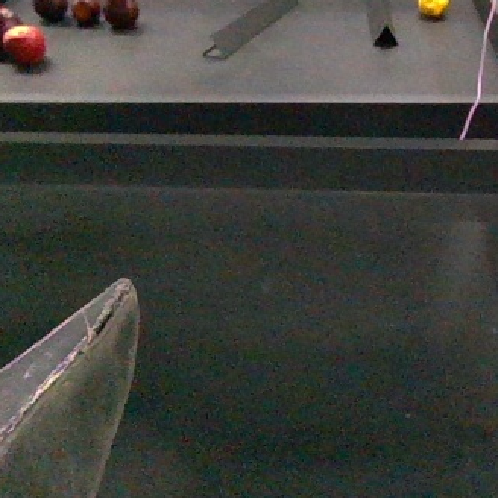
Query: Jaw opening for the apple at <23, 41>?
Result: That'd be about 7.5 cm.
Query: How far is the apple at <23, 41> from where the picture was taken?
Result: It's 117.3 cm away.
